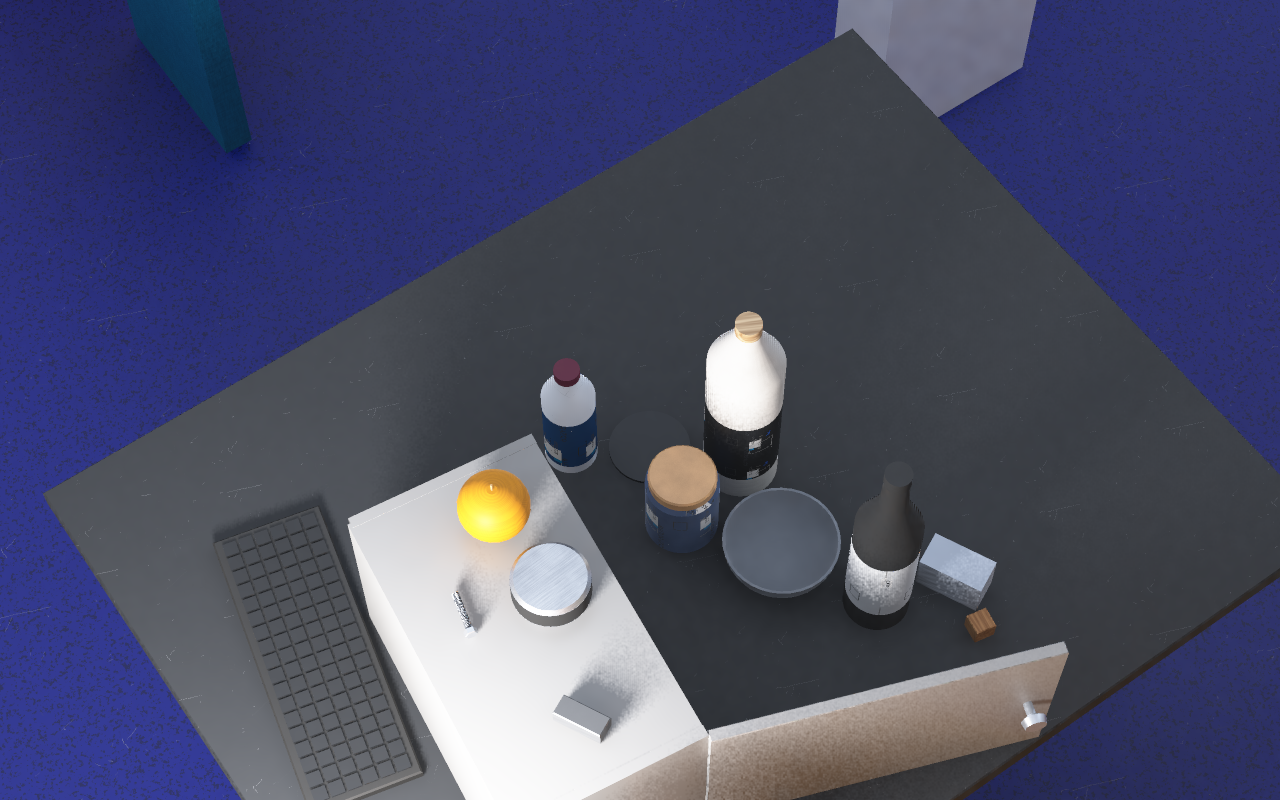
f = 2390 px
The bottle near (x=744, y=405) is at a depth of 2.62 m.
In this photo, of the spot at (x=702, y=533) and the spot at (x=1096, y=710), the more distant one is the spot at (x=1096, y=710).
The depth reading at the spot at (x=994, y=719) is 2.56 m.
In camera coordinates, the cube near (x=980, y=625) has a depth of 2.69 m.
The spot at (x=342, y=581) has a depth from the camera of 2.74 m.
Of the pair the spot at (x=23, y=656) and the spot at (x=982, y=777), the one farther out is the spot at (x=23, y=656).
